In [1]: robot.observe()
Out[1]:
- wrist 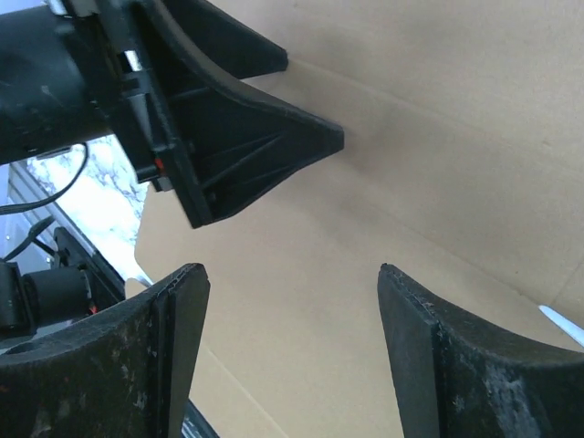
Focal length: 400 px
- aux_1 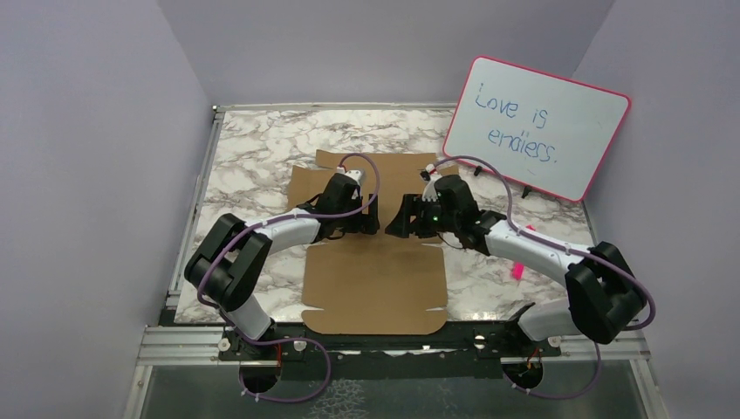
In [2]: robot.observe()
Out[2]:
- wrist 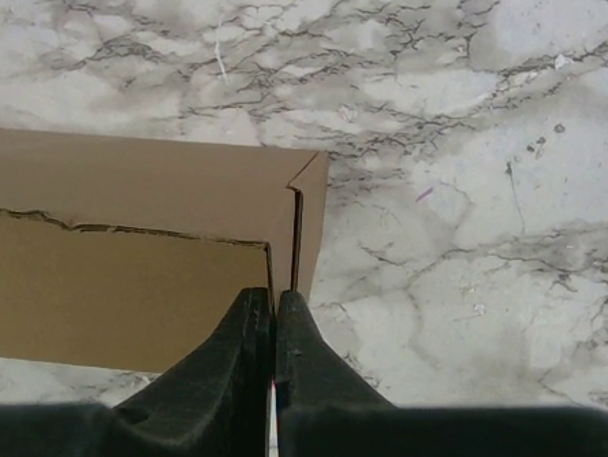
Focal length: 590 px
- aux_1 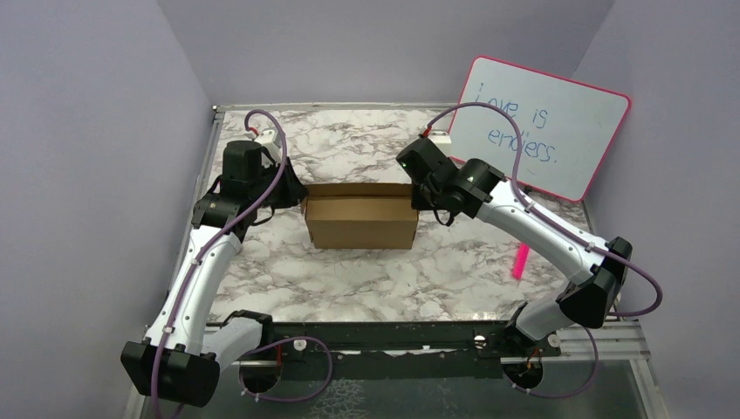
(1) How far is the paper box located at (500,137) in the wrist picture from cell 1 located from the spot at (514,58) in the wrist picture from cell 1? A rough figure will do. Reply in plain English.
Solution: A straight line from the paper box located at (500,137) in the wrist picture from cell 1 to the spot at (514,58) in the wrist picture from cell 1 would be 36mm long.
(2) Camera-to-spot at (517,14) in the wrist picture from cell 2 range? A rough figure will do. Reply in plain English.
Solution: The camera is separated from the spot at (517,14) in the wrist picture from cell 2 by 331mm.
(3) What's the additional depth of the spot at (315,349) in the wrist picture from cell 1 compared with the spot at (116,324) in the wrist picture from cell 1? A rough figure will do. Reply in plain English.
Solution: The depth gap between the spot at (116,324) in the wrist picture from cell 1 and the farther spot at (315,349) in the wrist picture from cell 1 is 182mm.
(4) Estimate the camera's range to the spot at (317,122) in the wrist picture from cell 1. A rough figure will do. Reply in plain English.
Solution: In camera coordinates, the spot at (317,122) in the wrist picture from cell 1 has a depth of 187mm.
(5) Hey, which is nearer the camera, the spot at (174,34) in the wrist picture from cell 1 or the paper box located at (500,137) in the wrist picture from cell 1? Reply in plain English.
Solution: Of the spot at (174,34) in the wrist picture from cell 1 and the paper box located at (500,137) in the wrist picture from cell 1, the camera is closer to the spot at (174,34) in the wrist picture from cell 1.
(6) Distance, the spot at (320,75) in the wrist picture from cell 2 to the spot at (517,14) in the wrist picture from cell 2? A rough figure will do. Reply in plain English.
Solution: The spot at (320,75) in the wrist picture from cell 2 and the spot at (517,14) in the wrist picture from cell 2 are 115mm apart.
